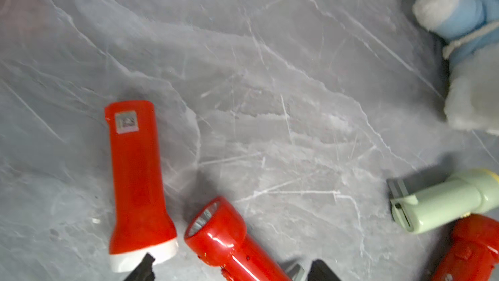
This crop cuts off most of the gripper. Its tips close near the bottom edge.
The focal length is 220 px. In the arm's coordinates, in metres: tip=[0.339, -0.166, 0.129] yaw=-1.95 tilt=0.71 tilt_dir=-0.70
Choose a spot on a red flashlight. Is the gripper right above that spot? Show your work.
Red flashlight: at (216, 236)
Where the gripper would land: (209, 237)
Error right in the image ≈ 0.005 m
Error up in the image ≈ 0.000 m
Image right, in the arm's axes = (cos(yaw), sin(yaw)) = (cos(-1.95), sin(-1.95)) = (-0.370, -0.929)
Image up, in the arm's axes = (-sin(yaw), cos(yaw)) = (0.929, -0.370)
Move = error right × image right + error up × image up = 0.005 × (-0.370, -0.929) + 0.000 × (0.929, -0.370) = (-0.002, -0.005) m
Target = tip + move = (0.339, -0.166) + (-0.002, -0.005) = (0.337, -0.171) m
Distance to move = √((-0.002)² + (-0.005)²) = 0.005 m
Lined up (within 0.02 m)? 0.005 < 0.02, so yes
